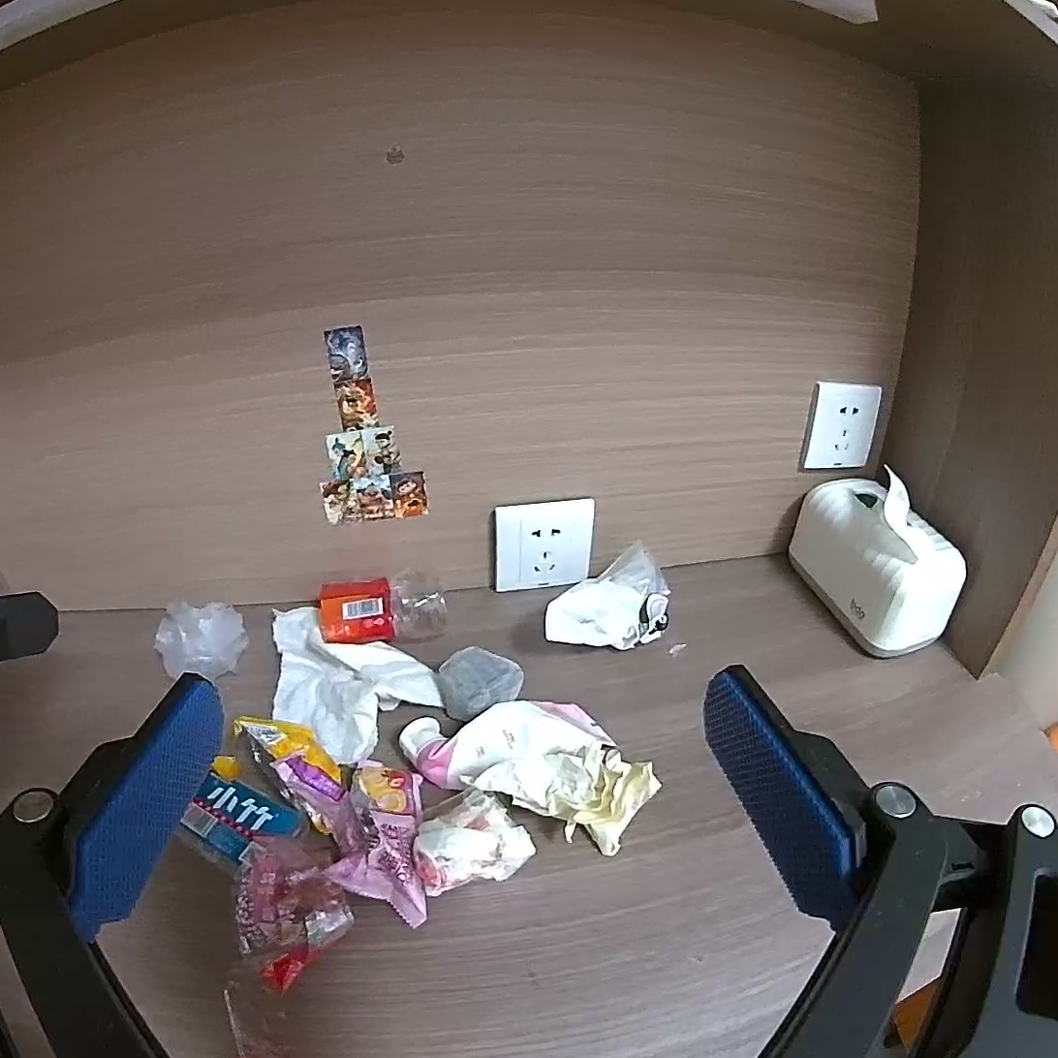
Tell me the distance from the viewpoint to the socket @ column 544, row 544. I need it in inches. 20.1 inches.
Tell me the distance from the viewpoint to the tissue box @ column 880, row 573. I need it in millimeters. 398 millimeters.
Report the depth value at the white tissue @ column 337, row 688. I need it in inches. 16.1 inches.
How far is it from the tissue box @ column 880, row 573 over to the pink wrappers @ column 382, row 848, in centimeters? 42.2 centimeters.
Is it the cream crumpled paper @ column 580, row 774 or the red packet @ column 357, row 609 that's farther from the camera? The red packet.
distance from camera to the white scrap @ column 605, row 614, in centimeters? 44.2 centimeters.
